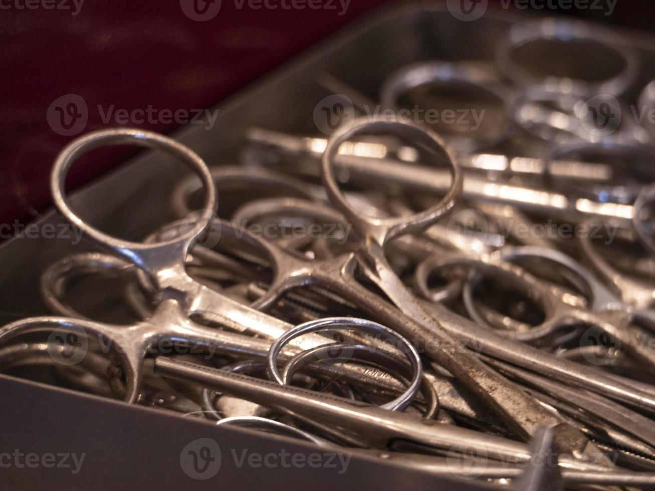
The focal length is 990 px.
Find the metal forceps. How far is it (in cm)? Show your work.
Position in the image: (358, 415)
Edge pixels: (155, 366), (606, 471)
Apparent size = √((606 - 155)² + (471 - 366)²) = 463 px
Physical size ≈ 9.0 cm
Distance = focal length · physical size / apparent size = 990 · 9.0 / 463 = 19.2 cm
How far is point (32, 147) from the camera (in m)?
0.241
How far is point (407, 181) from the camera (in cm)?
26.2
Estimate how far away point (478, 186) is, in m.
0.263
